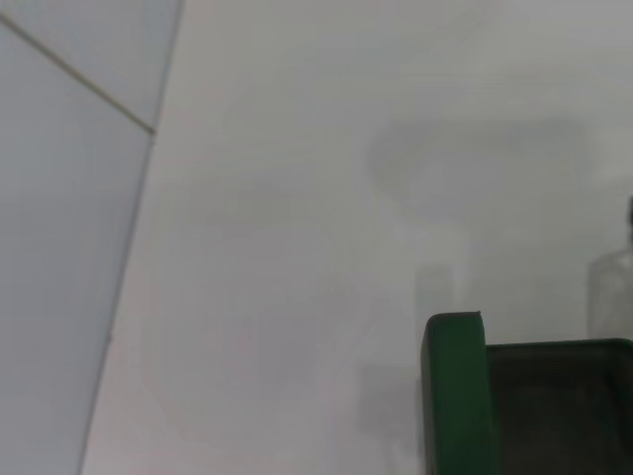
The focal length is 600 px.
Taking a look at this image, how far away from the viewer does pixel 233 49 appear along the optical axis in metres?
0.414

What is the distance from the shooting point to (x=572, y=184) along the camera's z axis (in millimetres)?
283

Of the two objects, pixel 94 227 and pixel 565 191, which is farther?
pixel 94 227

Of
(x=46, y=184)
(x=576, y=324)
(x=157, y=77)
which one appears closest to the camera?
(x=576, y=324)

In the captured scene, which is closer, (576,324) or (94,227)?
(576,324)

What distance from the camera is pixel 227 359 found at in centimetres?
33.1

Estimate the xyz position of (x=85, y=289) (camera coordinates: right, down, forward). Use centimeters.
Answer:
(-12.8, 2.8, 34.5)

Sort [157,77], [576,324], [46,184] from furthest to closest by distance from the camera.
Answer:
[157,77]
[46,184]
[576,324]

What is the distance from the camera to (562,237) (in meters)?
0.277

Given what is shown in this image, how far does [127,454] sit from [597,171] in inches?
11.14

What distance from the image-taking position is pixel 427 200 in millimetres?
312

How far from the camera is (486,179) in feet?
0.991

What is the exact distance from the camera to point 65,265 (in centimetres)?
33.4

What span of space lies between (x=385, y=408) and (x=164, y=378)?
0.132 metres

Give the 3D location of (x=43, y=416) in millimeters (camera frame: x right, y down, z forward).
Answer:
(-138, 91, 315)

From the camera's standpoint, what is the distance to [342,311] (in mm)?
312

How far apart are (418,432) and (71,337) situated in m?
0.193

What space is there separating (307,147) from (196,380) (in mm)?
148

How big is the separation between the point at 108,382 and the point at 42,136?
146mm

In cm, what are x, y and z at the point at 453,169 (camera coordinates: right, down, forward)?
(7.4, -3.6, 31.1)

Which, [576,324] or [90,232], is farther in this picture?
[90,232]

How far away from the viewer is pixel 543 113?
0.985 ft

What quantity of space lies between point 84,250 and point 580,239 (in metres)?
0.260
